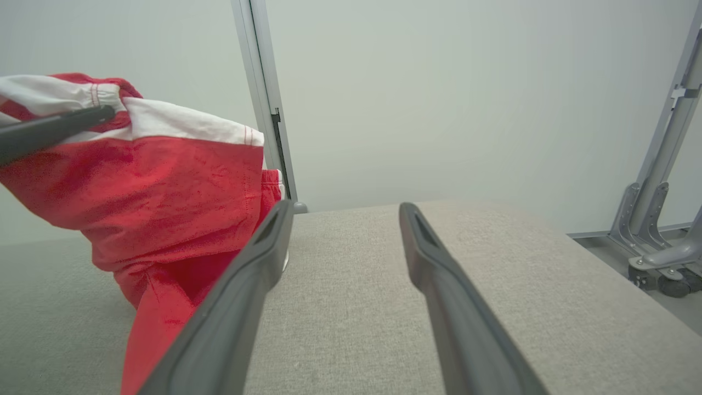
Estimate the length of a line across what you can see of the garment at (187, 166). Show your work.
Real size ≈ 15.4 cm
Opposite edges: (78, 229), (253, 129)
Size in the image = sqrt((253 - 78)^2 + (229 - 129)^2) = 202 px
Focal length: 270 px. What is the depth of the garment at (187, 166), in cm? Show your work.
Distance from the camera = focal length * real size / size in the image = 270 * 15.4 / 202 = 20.6 cm
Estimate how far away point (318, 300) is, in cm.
26.5
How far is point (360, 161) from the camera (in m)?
0.704
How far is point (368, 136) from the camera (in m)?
0.677
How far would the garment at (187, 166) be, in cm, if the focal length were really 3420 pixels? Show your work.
Distance from the camera = focal length * real size / size in the image = 3420 * 15.4 / 202 = 260.7 cm
